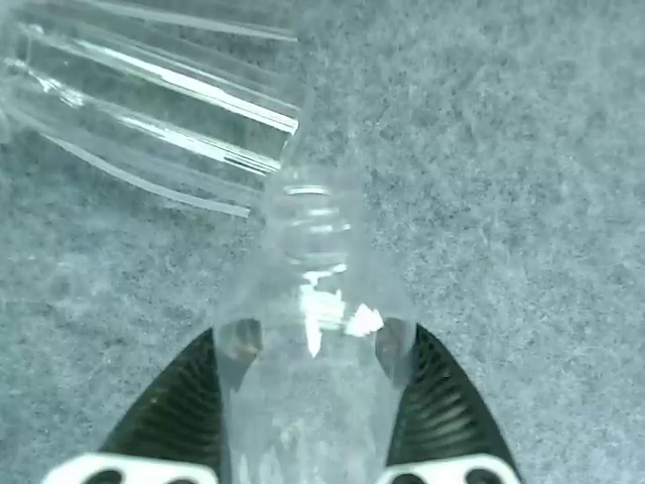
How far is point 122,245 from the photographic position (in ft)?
0.54

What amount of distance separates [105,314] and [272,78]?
0.10m

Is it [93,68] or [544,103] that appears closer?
[93,68]

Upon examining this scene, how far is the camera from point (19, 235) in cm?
16.1

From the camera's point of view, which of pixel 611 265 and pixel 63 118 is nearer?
pixel 63 118

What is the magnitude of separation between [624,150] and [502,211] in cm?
5.6

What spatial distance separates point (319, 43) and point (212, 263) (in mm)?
90

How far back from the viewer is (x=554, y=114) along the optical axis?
17.9 centimetres

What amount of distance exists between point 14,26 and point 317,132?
10.8cm

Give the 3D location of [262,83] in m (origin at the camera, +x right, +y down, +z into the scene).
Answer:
(-0.026, -0.057, 0.164)

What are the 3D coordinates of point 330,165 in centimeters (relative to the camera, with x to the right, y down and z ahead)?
(-0.1, -2.9, 17.0)

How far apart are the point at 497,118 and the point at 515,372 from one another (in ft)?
0.34

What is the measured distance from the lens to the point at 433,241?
0.18 metres

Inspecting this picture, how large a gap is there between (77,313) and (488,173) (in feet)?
0.54

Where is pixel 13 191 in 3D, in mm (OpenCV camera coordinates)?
(-112, -18, 159)

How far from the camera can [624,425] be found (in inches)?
7.90

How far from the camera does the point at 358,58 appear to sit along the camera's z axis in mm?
167

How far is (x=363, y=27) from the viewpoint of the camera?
0.17 metres

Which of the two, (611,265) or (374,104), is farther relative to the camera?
(611,265)

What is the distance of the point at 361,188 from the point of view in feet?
0.56

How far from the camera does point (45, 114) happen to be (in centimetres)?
15.7
